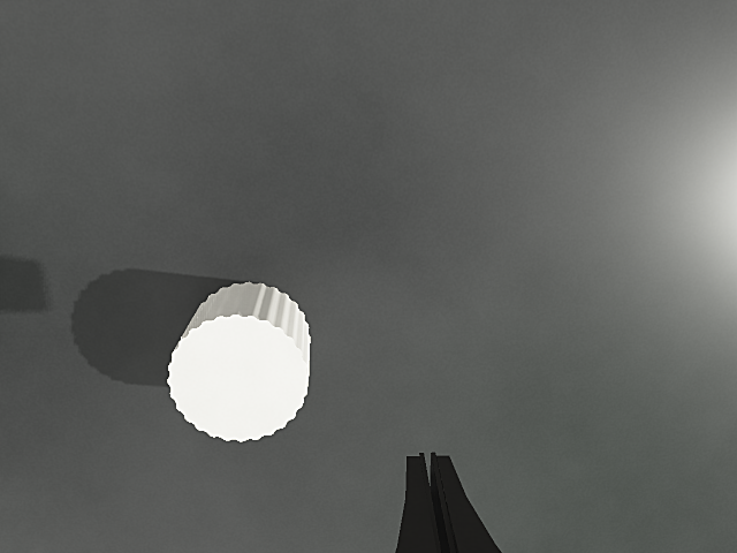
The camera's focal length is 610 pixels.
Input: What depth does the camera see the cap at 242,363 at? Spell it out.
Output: six inches
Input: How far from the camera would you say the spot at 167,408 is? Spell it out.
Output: seven inches
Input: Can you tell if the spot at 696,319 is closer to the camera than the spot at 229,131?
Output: no
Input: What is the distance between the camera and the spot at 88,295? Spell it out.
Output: six inches
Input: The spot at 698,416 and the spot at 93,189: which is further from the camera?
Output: the spot at 698,416
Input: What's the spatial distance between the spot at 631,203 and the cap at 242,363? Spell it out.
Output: four inches
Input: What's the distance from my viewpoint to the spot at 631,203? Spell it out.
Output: seven inches
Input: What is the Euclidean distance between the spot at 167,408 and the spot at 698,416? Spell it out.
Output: six inches
